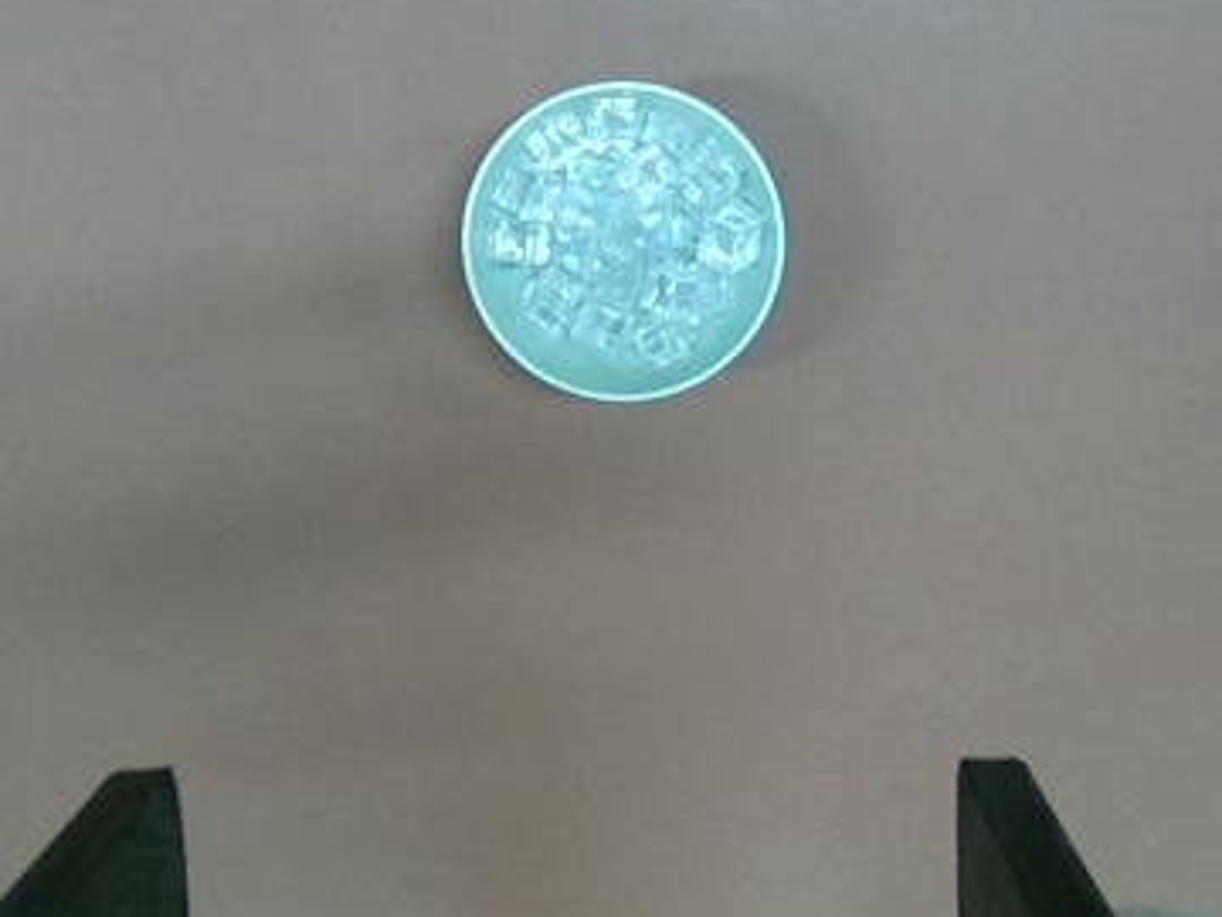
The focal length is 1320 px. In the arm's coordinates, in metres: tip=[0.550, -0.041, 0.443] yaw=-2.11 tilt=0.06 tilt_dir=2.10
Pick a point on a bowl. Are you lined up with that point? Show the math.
Bowl: pixel (500, 300)
Where the gripper would land: (653, 283)
Gap right in the image ≈ -0.066 m
Gap up in the image ≈ -0.005 m
Image right, in the arm's axes = (cos(yaw), sin(yaw)) = (cos(-2.11), sin(-2.11)) = (-0.513, -0.858)
Image up, in the arm's axes = (-sin(yaw), cos(yaw)) = (0.858, -0.513)
Move = gap right × image right + gap up × image up = -0.066 × (-0.513, -0.858) + (-0.005) × (0.858, -0.513) = (0.030, 0.059) m
Goal = tip + move = (0.550, -0.041) + (0.030, 0.059) = (0.580, 0.018) m
Length of the move = √(0.030² + 0.059²) = 0.066 m
Lined up (within 0.02 m)? 0.066 ≥ 0.02, so no
